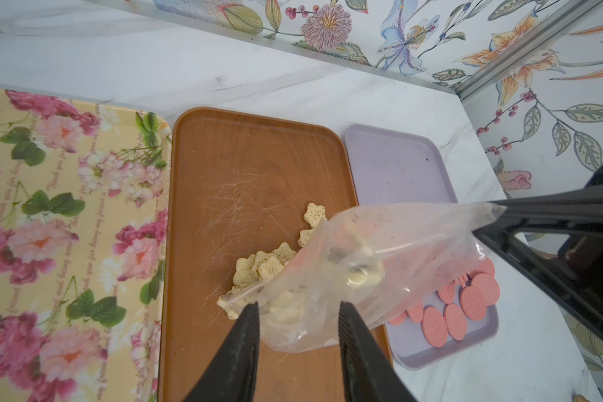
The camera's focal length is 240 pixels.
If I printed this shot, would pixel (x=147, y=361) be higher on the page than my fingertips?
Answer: No.
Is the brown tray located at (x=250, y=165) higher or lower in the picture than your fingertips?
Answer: In the picture, the brown tray located at (x=250, y=165) appears higher than the fingertips.
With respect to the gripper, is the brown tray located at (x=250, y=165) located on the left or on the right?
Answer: Left, judging by the image.
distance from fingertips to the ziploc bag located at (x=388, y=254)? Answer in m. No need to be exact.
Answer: I estimate 0.04 m.
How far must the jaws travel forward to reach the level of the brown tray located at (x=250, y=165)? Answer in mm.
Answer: 200 mm.
